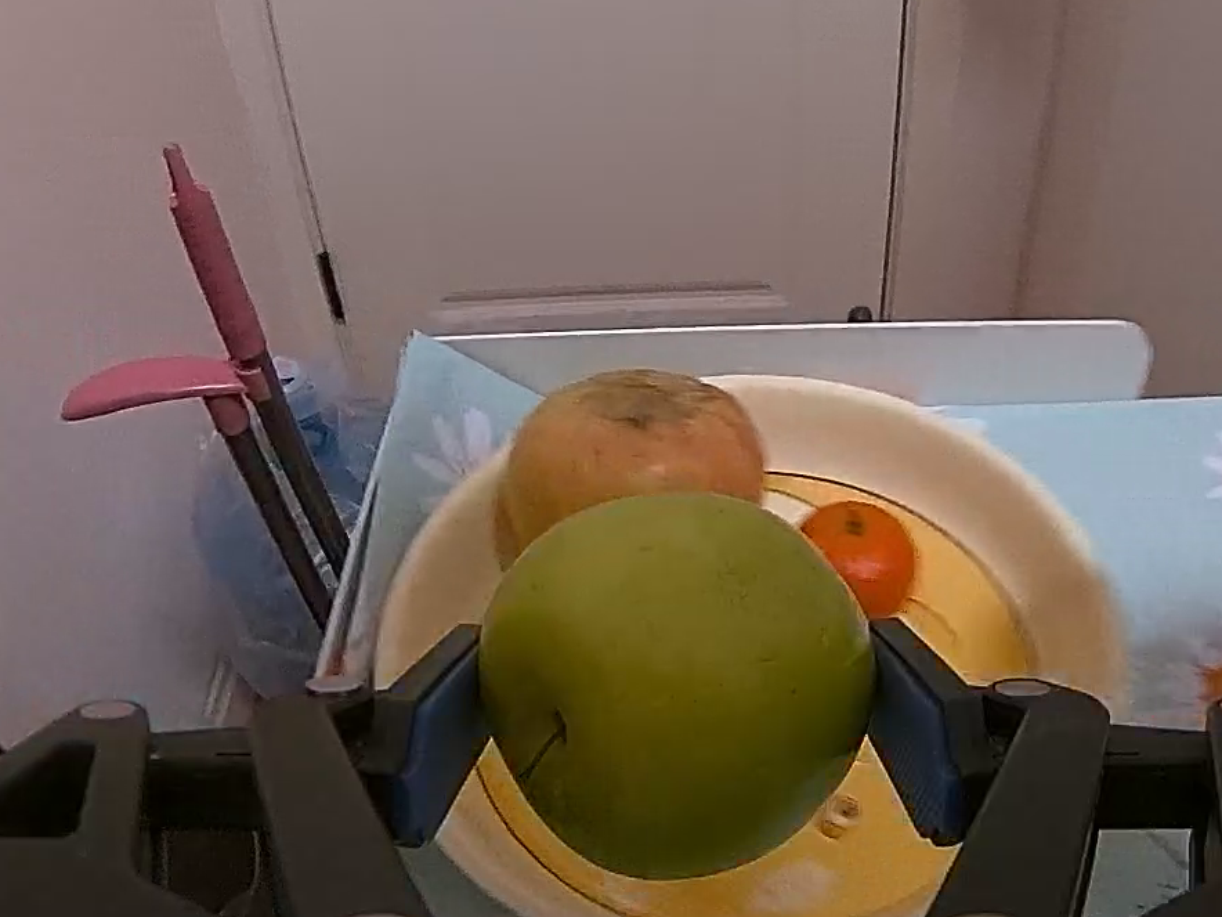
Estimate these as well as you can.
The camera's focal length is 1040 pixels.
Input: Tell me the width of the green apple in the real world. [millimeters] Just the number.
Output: 49
